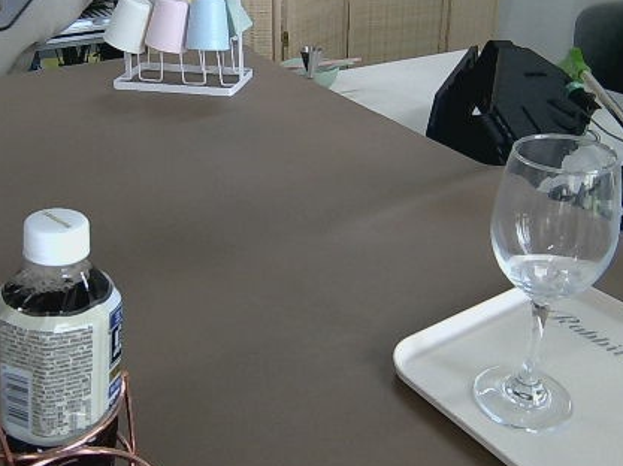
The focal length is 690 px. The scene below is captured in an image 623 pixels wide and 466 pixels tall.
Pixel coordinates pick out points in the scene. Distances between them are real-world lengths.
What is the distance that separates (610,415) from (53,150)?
0.779 metres

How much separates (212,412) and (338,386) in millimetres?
99

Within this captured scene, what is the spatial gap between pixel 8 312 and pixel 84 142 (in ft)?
2.369

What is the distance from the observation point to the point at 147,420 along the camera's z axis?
507 mm

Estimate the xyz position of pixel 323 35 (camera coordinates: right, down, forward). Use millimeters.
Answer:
(39, -641, 2214)

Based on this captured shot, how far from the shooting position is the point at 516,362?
0.569 m

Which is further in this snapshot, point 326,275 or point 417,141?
point 417,141

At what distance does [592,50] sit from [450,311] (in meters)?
1.316

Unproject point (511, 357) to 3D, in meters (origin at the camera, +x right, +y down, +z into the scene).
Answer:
(0.160, 0.100, 0.575)

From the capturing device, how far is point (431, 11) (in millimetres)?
2473

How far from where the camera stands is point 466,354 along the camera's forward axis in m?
0.575

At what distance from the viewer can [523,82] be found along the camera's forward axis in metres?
1.055

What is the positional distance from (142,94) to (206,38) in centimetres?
15.8

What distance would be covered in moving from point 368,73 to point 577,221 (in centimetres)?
126.9

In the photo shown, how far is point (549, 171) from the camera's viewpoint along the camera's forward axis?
0.423m

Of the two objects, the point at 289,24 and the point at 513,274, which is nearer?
the point at 513,274

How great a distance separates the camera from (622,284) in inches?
26.46

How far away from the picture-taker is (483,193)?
846 millimetres

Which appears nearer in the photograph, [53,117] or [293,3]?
[53,117]

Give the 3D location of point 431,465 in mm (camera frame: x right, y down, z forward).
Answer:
(79, 155, 478)

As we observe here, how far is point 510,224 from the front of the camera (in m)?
0.449

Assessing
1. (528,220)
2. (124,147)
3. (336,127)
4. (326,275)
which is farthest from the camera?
(336,127)

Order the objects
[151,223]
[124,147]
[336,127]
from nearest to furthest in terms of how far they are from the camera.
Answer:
[151,223]
[124,147]
[336,127]
